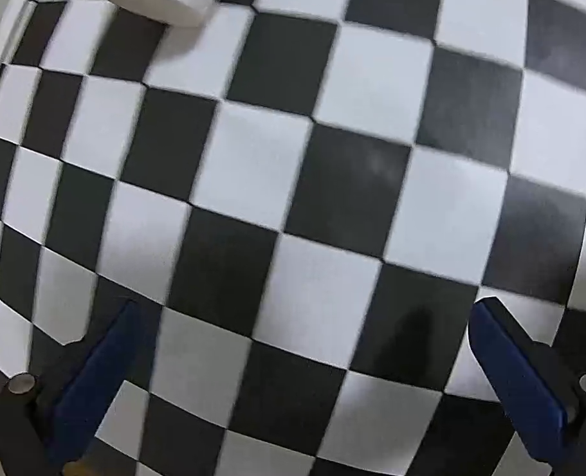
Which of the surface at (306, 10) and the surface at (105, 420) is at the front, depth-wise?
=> Should be the surface at (306, 10).
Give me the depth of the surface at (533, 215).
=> Depth: 12.9 centimeters.
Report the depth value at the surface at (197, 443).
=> About 15.5 centimeters from the camera.
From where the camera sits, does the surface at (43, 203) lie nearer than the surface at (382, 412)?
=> No.
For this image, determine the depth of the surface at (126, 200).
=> Maybe 15.8 centimeters.
